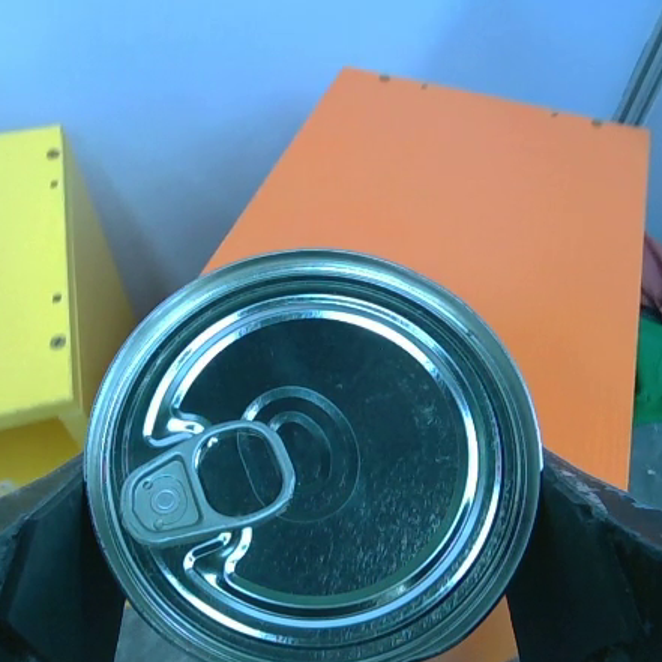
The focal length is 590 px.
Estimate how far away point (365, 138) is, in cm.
41.3
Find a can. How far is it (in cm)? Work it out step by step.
Location: (312, 454)
Edges: (88, 431), (534, 506)
Size in the image = √((534 − 88)² + (506 − 431)²) = 452 px
Physical size ≈ 8.0 cm
Distance from the camera = focal length × physical size ÷ size in the image = 590 × 8.0 ÷ 452 = 10.4 cm
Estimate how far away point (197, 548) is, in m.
0.101
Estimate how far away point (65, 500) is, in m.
0.095
